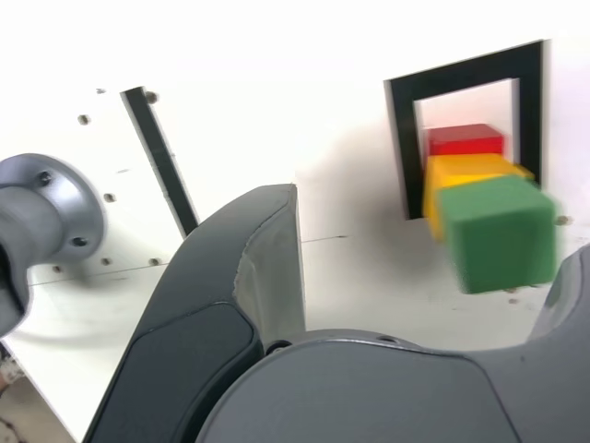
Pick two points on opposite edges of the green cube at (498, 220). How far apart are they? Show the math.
Actual size ≈ 5.3 cm
Edges: (490, 179), (512, 287)
Size in the image = √((512 - 490)² + (287 - 179)²) = 110 px
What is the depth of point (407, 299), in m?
0.316
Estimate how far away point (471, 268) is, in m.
0.165
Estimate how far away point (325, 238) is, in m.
0.302
